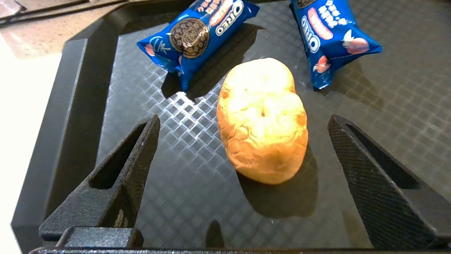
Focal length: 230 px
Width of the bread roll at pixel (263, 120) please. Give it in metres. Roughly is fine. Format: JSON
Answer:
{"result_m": 0.06}
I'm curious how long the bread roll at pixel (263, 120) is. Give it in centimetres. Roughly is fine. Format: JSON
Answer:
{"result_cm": 9}
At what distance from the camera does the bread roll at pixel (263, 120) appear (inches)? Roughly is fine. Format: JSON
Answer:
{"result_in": 5}
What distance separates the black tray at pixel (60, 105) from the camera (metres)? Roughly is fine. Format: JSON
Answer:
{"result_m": 0.19}
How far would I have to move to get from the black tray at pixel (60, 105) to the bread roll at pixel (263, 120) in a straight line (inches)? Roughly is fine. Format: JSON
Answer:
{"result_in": 7}
